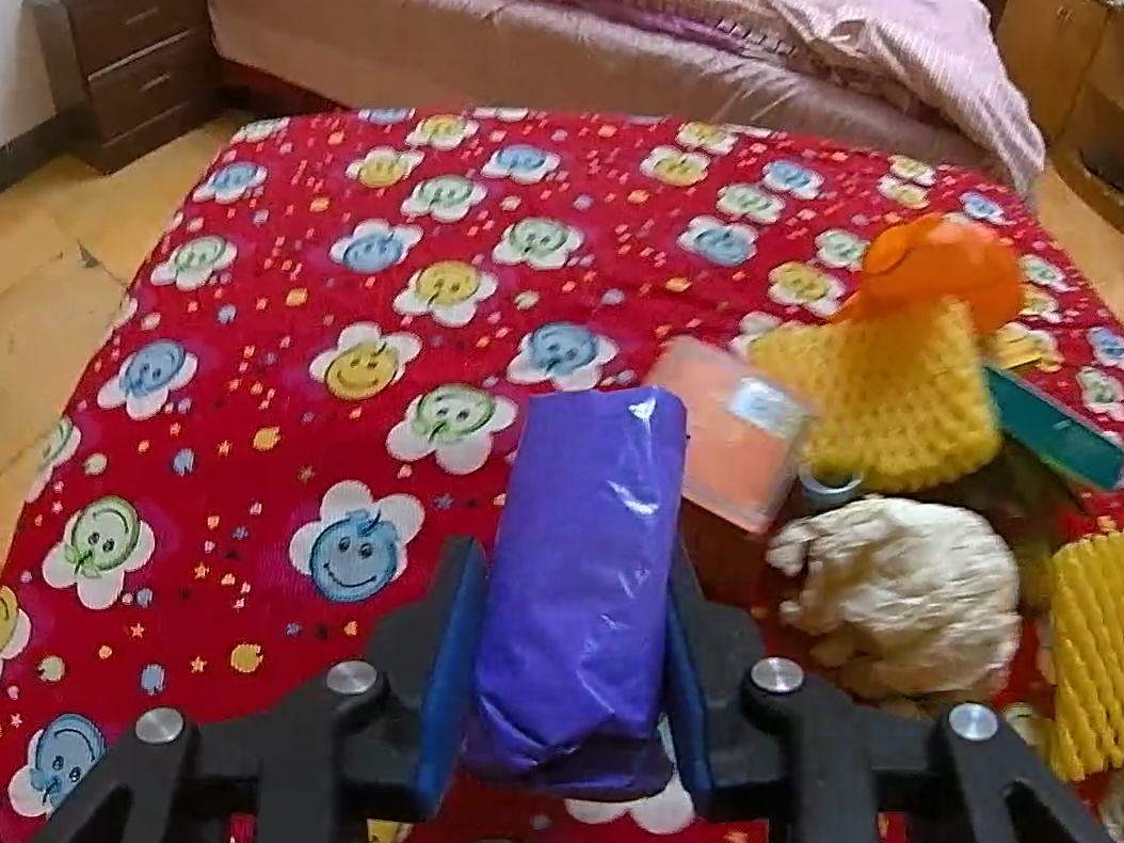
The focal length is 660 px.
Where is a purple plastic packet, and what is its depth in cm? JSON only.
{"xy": [577, 606], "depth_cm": 9.2}
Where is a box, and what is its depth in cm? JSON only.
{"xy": [749, 424], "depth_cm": 15.7}
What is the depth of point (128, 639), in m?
0.15
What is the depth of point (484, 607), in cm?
9.7
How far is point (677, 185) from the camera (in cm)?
34.0
